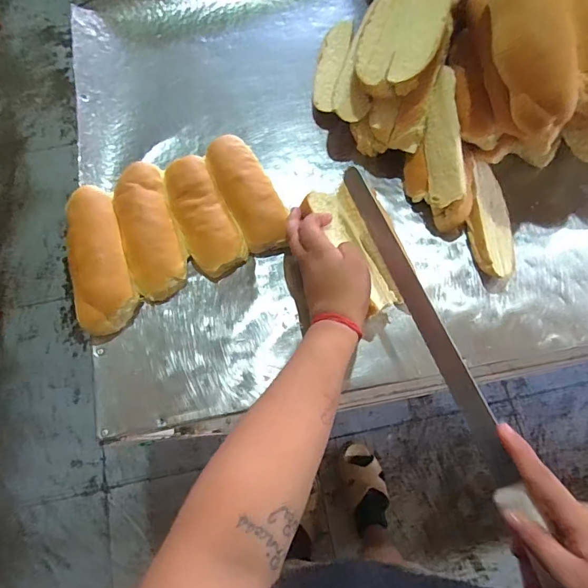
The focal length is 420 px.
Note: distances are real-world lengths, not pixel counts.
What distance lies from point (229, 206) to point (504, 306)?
0.320 meters

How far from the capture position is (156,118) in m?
0.538

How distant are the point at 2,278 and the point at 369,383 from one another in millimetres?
1366

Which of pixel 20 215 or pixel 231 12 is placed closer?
pixel 231 12

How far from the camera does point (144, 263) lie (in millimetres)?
440

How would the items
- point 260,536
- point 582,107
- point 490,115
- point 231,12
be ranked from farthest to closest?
point 231,12 > point 490,115 > point 582,107 > point 260,536

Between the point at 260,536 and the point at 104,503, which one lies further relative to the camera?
the point at 104,503

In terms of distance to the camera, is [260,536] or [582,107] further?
[582,107]

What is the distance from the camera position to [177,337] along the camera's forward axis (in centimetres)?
44.3

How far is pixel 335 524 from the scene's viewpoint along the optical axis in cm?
112.1

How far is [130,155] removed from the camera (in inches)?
20.31

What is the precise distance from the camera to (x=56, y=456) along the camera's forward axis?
1.198 metres

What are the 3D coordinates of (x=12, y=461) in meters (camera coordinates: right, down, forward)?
(-0.813, 0.483, 1.203)

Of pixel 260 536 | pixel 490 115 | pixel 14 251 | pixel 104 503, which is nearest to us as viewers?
pixel 260 536

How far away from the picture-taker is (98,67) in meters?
0.536

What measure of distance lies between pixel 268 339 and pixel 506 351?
0.820 feet

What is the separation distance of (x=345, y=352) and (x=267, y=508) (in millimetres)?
135

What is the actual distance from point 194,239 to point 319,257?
0.511 feet

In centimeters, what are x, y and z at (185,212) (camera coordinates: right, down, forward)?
(-12.0, -9.0, 46.2)

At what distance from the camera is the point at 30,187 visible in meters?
1.483

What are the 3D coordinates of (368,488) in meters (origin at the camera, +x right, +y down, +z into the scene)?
(0.191, 0.498, 1.066)

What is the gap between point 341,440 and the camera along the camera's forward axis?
1160 mm

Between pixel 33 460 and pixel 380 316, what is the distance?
47.74 inches
